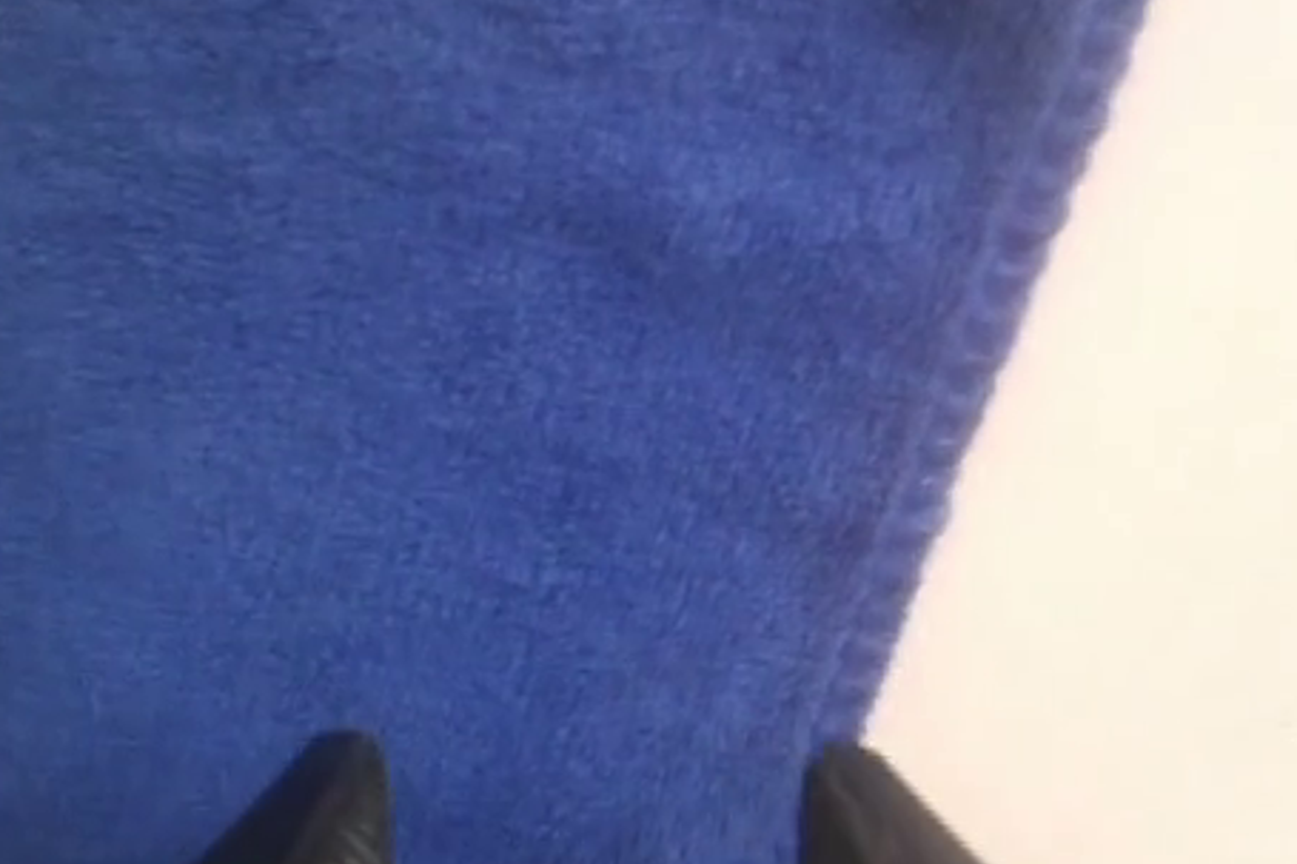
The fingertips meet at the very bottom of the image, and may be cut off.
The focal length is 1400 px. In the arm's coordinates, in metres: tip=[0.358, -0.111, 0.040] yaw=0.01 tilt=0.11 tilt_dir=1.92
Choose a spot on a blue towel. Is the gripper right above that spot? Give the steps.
Blue towel: pixel (403, 295)
Going straight down, the gripper lands at: (594, 686)
Gap right in the image ≈ -0.022 m
Gap up in the image ≈ 0.042 m
Image right, in the arm's axes = (cos(yaw), sin(yaw)) = (cos(0.01), sin(0.01)) = (1.000, 0.010)
Image up, in the arm's axes = (-sin(yaw), cos(yaw)) = (-0.010, 1.000)
Move = gap right * image right + gap up * image up = -0.022 * (1.000, 0.010) + 0.042 * (-0.010, 1.000) = (-0.022, 0.042) m
Goal = tip + move = (0.358, -0.111) + (-0.022, 0.042) = (0.336, -0.069) m
Length of the move = sqrt((-0.022)^2 + 0.042^2) = 0.047 m
Lined up (within 0.02 m)? 0.047 >= 0.02, so no
